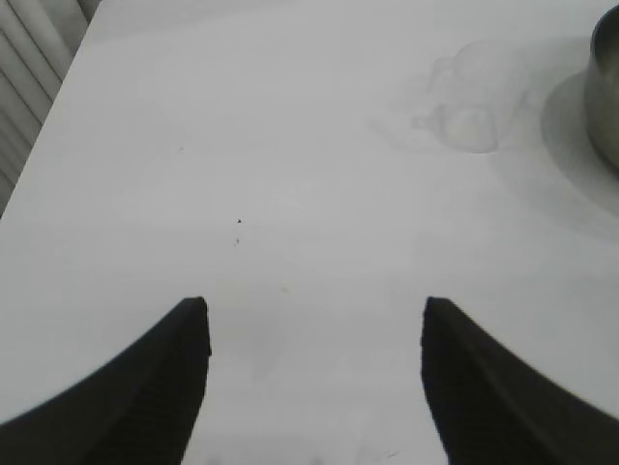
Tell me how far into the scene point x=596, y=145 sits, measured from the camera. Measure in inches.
16.8 in or so.
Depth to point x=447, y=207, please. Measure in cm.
I'd say 41.7 cm.
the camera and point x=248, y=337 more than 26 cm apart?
yes
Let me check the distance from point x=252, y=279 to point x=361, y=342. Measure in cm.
About 9.6 cm, straight-line.
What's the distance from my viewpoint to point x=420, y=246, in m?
It's 0.395 m away.
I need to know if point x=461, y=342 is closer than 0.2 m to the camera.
yes
